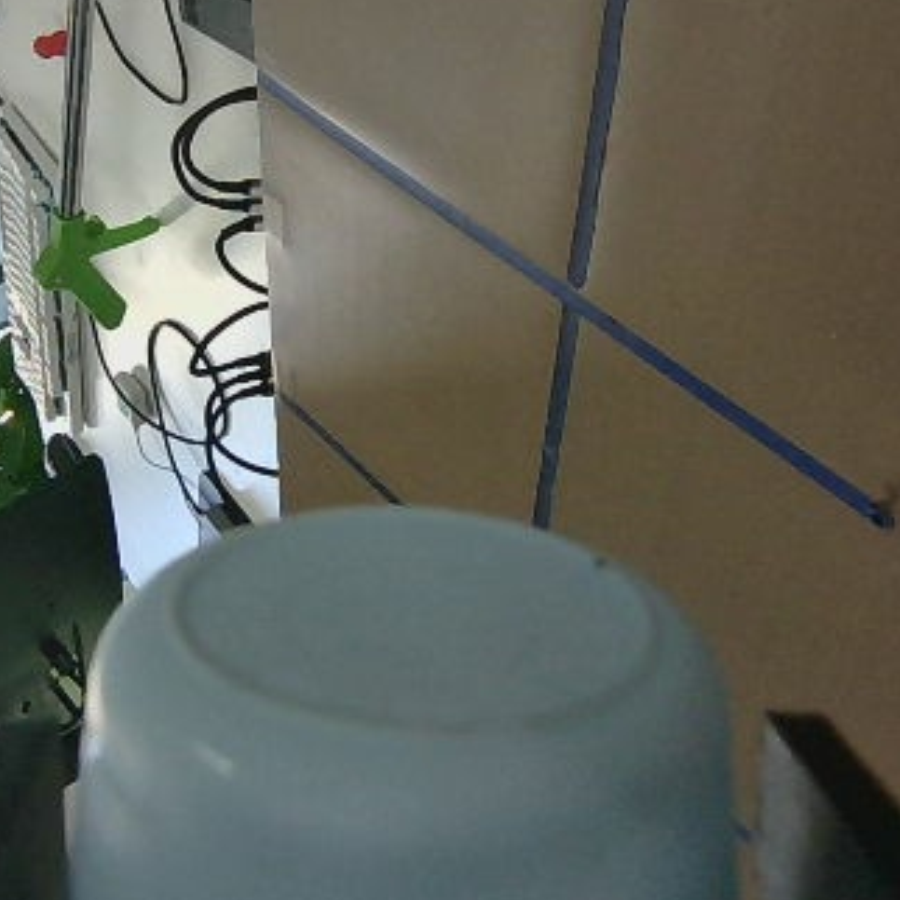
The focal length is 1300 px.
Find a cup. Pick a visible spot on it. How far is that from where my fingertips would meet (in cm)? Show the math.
Where the fingertips would meet: pixel (400, 761), depth ≈ 16.0 cm
Cup: pixel (409, 770), depth ≈ 10.2 cm
Ahead = object depth − fingertip depth = 10.2 − 16.0 = -5.8 cm
Right of the fingertips ≈ -0.4 cm
Down from the fingertips ≈ -2.0 cm
Distance = √(ahead² + right² + down²) = √((-5.8)² + (-0.4)² + (-2.0)²) = 6.1 cm
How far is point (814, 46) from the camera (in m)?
0.414
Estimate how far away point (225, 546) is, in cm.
13.9
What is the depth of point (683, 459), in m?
0.551
